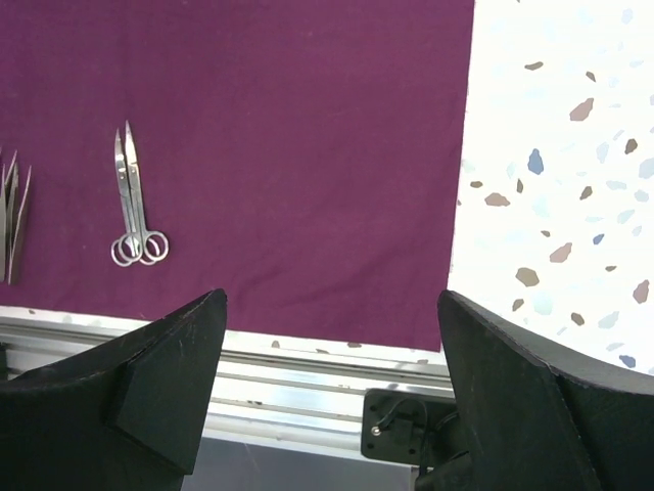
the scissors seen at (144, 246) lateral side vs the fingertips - left
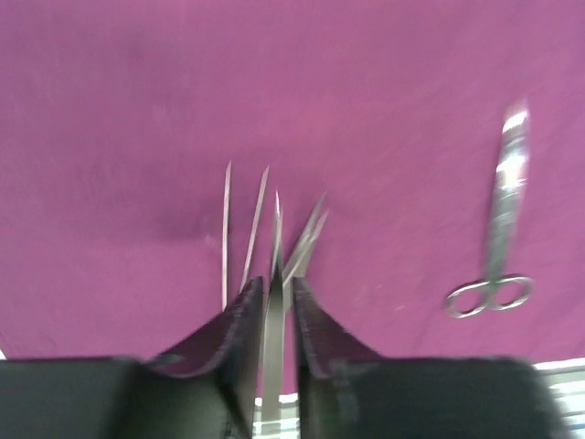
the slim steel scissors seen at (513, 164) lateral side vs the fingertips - right
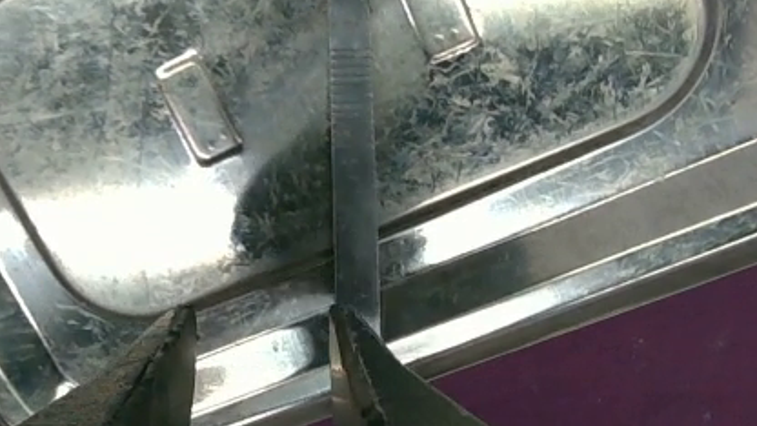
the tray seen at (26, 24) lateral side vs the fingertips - left
